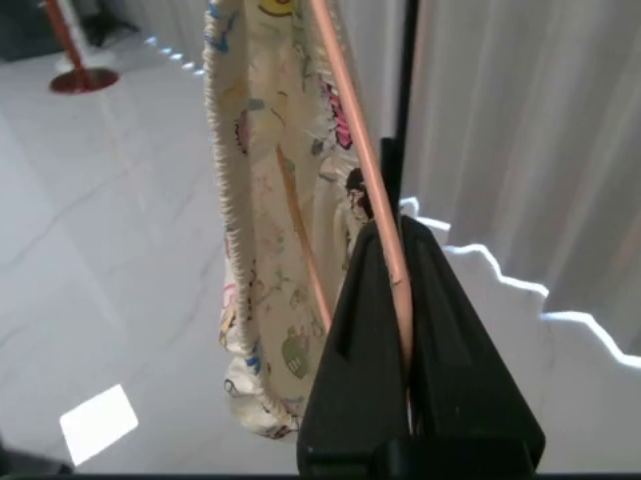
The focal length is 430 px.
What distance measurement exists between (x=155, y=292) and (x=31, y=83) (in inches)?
84.18

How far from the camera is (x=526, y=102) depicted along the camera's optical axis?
43.94 inches

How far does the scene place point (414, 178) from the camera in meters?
1.63

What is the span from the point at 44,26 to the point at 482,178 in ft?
9.92

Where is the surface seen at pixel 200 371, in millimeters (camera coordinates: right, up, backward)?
(-339, -375, -1251)

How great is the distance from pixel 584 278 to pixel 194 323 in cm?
118.8

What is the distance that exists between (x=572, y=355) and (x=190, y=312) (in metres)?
1.18

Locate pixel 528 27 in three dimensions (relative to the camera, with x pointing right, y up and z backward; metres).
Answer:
(0.511, 0.526, -1.020)

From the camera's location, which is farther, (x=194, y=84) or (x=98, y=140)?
(x=194, y=84)

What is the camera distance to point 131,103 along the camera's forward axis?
8.327 feet

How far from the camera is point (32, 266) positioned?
159.4cm

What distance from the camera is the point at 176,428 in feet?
3.72

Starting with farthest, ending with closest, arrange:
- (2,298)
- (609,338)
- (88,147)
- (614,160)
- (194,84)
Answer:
1. (194,84)
2. (88,147)
3. (2,298)
4. (609,338)
5. (614,160)

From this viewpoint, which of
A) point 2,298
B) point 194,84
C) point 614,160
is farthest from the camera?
point 194,84

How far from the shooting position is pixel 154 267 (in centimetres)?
157.4

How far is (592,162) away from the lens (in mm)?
1035

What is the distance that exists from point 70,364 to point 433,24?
1.45 meters

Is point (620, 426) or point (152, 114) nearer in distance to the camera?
point (620, 426)

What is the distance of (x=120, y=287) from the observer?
150.9 cm

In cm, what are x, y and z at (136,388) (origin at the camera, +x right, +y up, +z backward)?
(-50.6, -41.2, -122.4)

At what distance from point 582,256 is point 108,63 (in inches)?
120.00

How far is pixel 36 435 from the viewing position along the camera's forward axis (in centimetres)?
114.0

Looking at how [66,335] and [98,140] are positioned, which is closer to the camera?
[66,335]
